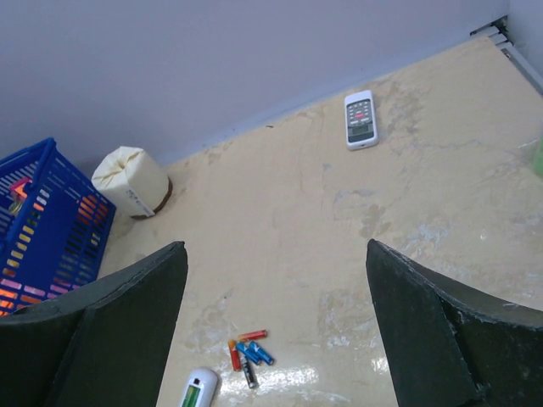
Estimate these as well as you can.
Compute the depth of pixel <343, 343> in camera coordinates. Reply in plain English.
It's 17.0 inches away.

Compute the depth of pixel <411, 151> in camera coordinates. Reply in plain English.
It's 21.2 inches away.

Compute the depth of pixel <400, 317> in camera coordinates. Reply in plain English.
It's 4.2 inches away.

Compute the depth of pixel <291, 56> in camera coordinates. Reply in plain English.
It's 25.6 inches away.

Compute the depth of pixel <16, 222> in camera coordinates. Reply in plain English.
It's 21.9 inches away.

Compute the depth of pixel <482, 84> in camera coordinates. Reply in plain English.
It's 21.6 inches away.

